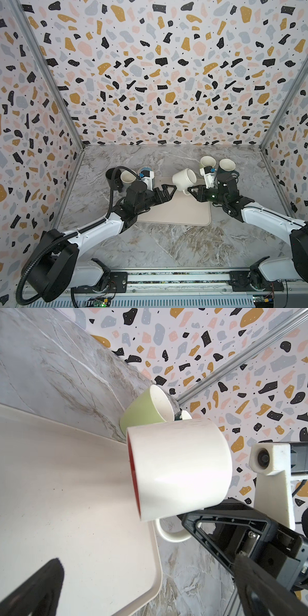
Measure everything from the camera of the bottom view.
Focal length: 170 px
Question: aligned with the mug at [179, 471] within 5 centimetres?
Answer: Yes.

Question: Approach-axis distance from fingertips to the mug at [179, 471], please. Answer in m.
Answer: Approx. 0.055 metres.

